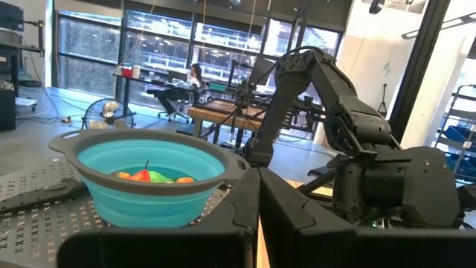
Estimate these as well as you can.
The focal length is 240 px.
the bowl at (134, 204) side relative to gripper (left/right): Left
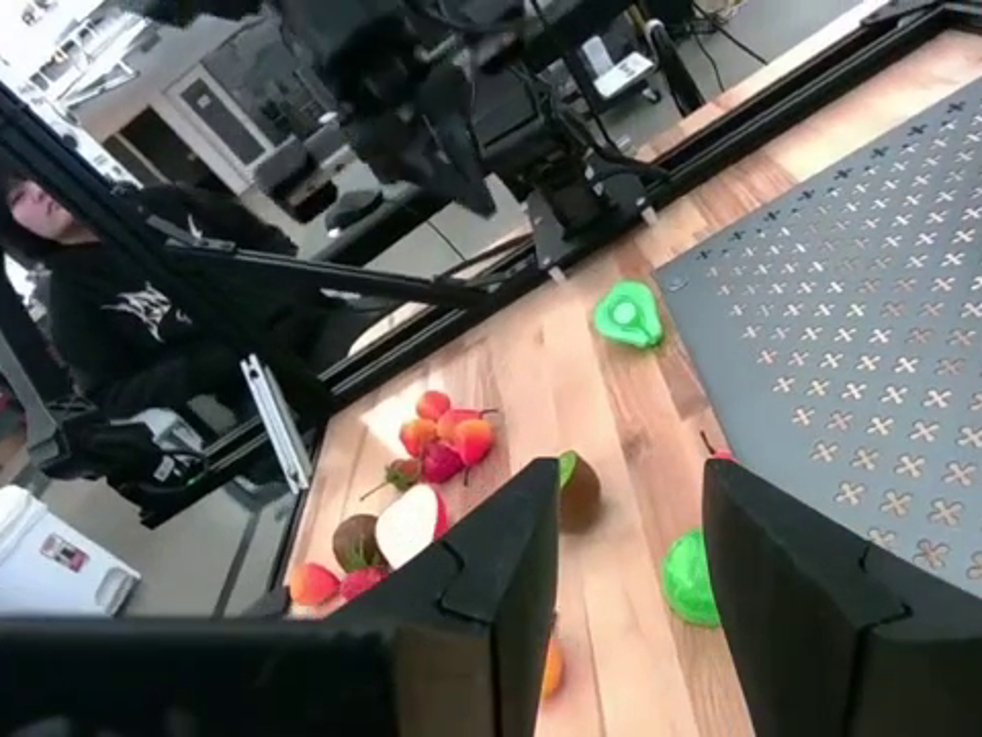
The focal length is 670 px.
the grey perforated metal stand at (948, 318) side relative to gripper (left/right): Right
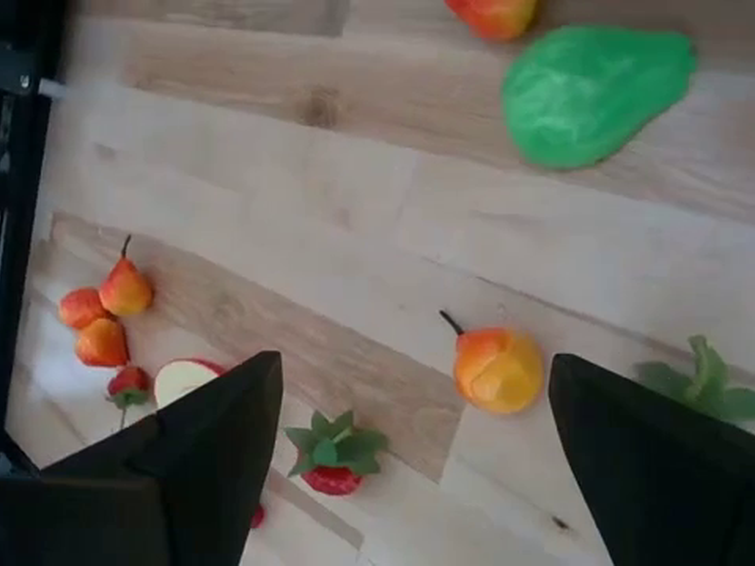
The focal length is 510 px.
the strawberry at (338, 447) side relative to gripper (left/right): Left
